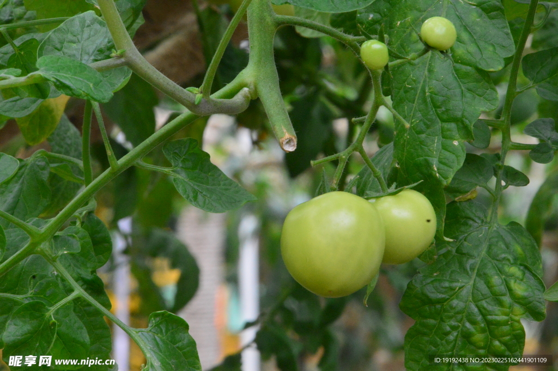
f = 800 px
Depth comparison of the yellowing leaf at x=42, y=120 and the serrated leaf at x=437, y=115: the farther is the yellowing leaf.
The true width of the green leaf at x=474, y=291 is 8 centimeters.
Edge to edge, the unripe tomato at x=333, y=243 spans 6 centimeters.
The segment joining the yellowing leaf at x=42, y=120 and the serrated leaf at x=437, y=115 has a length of 30 centimeters.
